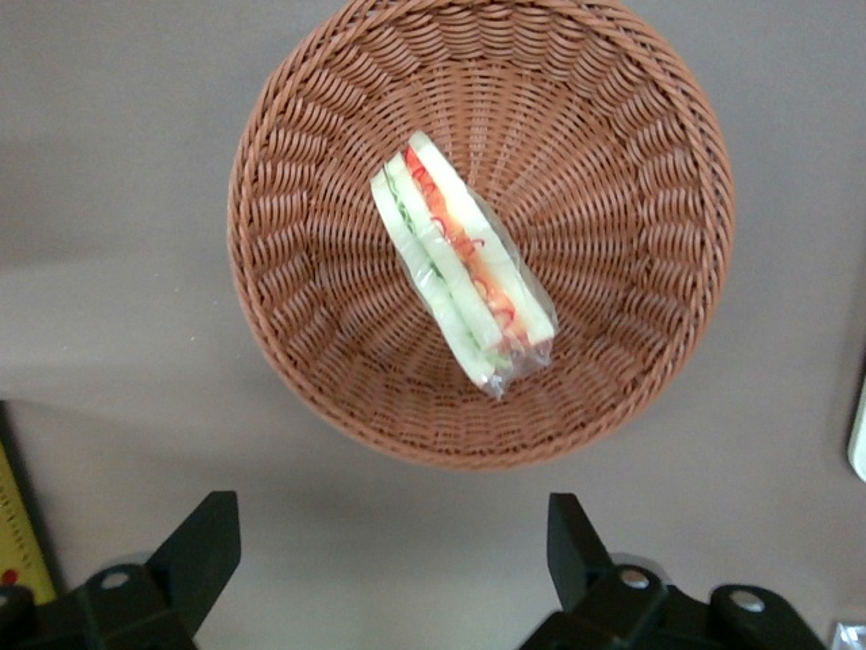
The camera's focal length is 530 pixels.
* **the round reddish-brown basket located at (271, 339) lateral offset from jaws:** 9 centimetres left
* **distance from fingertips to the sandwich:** 13 centimetres
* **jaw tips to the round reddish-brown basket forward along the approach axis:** 17 centimetres
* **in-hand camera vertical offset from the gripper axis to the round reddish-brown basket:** 2 centimetres up
